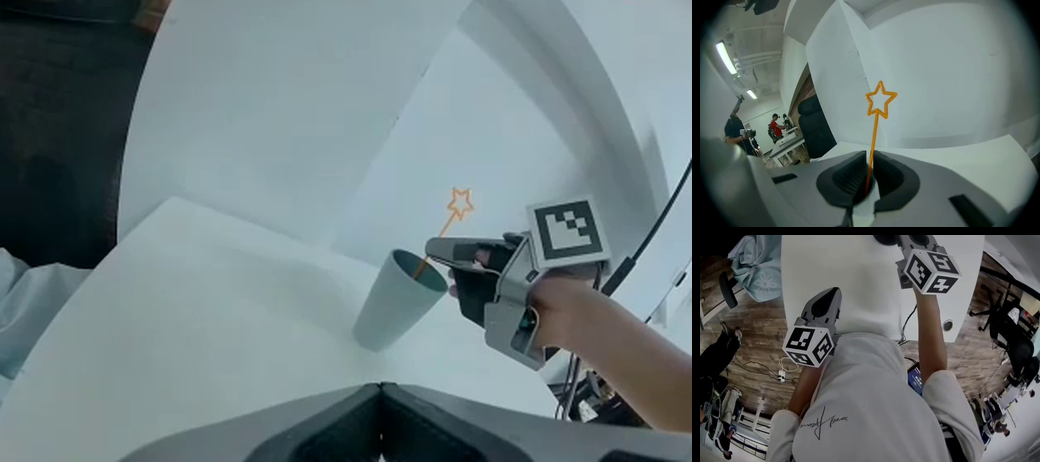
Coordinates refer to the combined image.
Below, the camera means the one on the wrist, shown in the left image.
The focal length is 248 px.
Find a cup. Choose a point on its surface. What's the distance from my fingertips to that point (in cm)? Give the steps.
Where the fingertips would meet: pixel (390, 381), depth ≈ 11.0 cm
Cup: pixel (396, 300), depth ≈ 26.5 cm
Forward = object depth − fingertip depth = 26.5 − 11.0 = 15.5 cm
Right of the fingertips ≈ 1.7 cm
Down from the fingertips ≈ -1.6 cm
Total distance = √(forward² + right² + down²) = √(15.5² + 1.7² + (-1.6)²) = 15.7 cm
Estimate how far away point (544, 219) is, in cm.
18.9
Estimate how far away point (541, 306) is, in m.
0.20
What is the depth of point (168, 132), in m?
0.29
